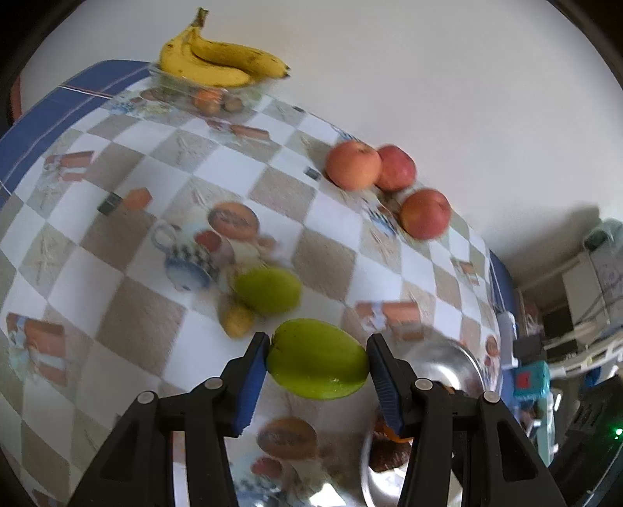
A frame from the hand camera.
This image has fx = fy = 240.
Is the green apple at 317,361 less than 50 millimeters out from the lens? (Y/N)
N
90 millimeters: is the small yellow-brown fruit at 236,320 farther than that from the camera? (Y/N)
Y
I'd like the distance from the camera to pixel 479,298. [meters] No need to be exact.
0.37
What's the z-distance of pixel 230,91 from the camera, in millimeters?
224
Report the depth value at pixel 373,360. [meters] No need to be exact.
0.10
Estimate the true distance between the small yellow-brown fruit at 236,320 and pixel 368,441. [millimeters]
145
